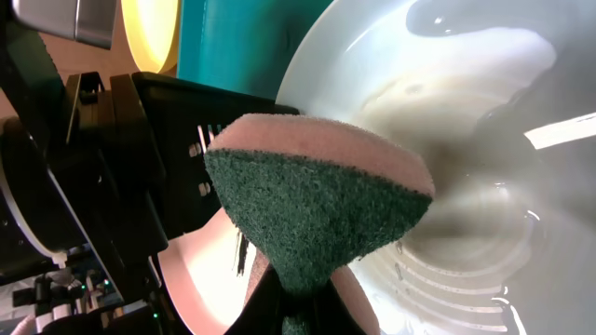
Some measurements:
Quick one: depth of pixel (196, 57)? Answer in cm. 27.5
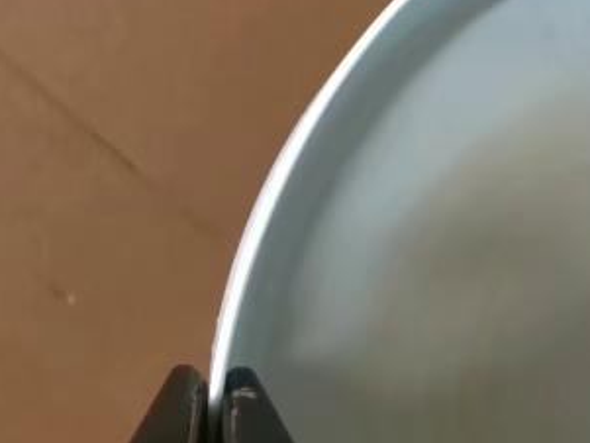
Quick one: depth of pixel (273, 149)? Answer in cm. 41.8
